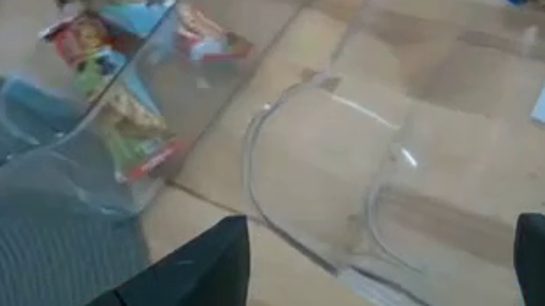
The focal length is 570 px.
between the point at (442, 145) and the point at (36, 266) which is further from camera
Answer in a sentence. In terms of distance to the camera, between the point at (442, 145) and the point at (36, 266) the larger belongs to the point at (36, 266).
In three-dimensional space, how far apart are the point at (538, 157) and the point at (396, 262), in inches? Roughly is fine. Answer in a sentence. The point at (538, 157) and the point at (396, 262) are 3 inches apart.
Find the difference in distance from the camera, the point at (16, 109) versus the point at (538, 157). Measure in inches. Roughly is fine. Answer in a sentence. The camera's distance to the point at (16, 109) is greater than its distance to the point at (538, 157) by 5 inches.
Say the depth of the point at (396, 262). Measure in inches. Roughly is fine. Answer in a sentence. From where the picture was taken, the point at (396, 262) is about 10 inches away.
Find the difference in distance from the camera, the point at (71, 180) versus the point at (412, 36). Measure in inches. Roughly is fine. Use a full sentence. The depth of the point at (71, 180) minus the depth of the point at (412, 36) comes out to 2 inches.
